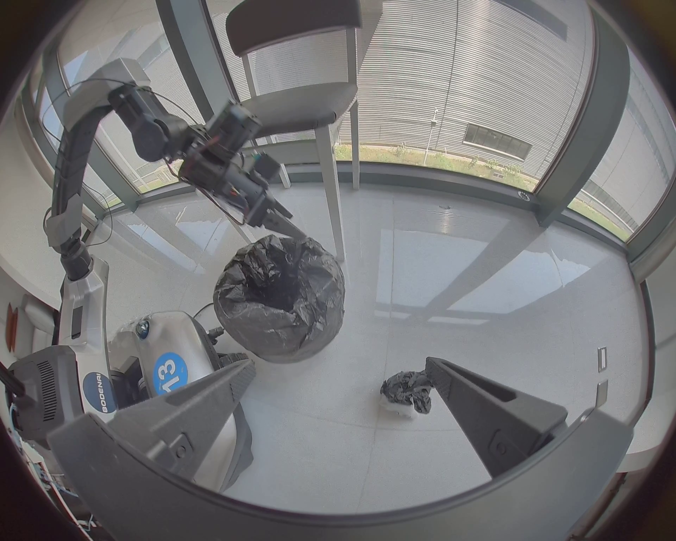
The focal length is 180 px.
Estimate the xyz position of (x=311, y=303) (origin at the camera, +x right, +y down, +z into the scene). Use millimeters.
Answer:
(-38, 50, 274)

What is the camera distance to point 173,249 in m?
0.735

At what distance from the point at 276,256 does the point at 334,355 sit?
313 mm

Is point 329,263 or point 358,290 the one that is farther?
point 358,290

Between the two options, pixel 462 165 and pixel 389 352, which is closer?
pixel 389 352

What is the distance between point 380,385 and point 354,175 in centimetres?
77.6

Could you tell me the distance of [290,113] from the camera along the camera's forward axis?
21.2 cm

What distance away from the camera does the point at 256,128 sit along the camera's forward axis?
17.5 cm

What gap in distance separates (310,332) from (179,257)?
84.9 cm

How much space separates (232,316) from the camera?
25.4cm

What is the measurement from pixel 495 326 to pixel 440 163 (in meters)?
0.705

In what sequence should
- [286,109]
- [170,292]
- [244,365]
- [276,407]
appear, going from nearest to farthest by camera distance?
[244,365]
[286,109]
[276,407]
[170,292]

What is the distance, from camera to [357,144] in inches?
23.57

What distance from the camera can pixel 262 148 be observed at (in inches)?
11.25

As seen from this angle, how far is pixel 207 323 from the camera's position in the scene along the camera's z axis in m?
0.541

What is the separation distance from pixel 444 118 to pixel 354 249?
65.3 cm

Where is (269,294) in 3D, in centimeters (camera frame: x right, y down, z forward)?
(-13.4, 4.7, 34.7)

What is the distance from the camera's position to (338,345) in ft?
1.601

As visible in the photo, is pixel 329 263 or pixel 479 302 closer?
pixel 329 263

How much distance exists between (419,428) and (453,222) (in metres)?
0.710

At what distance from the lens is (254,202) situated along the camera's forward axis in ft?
0.779

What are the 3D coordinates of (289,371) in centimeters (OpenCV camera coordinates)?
(-13.1, 28.1, 45.9)

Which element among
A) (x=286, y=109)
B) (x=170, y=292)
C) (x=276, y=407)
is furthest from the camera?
(x=170, y=292)
